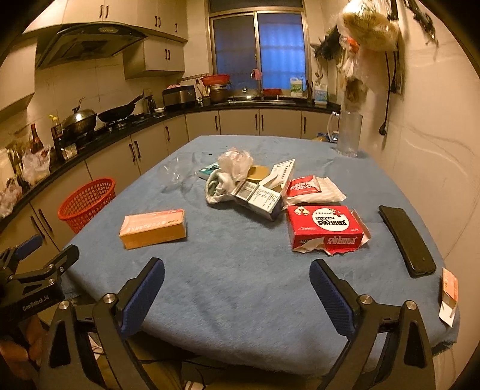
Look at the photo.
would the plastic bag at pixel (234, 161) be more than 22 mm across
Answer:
Yes
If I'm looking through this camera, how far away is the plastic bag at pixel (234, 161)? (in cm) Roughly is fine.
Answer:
About 30 cm
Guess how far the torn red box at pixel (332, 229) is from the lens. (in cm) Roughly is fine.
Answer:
About 22 cm
